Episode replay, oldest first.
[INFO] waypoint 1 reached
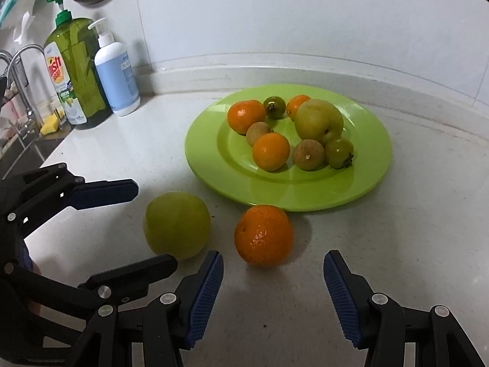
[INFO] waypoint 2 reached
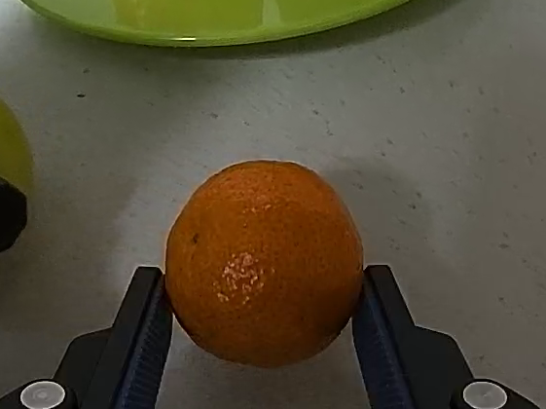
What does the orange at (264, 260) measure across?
3.8 cm.
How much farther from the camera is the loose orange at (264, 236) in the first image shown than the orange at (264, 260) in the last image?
3.2 cm.
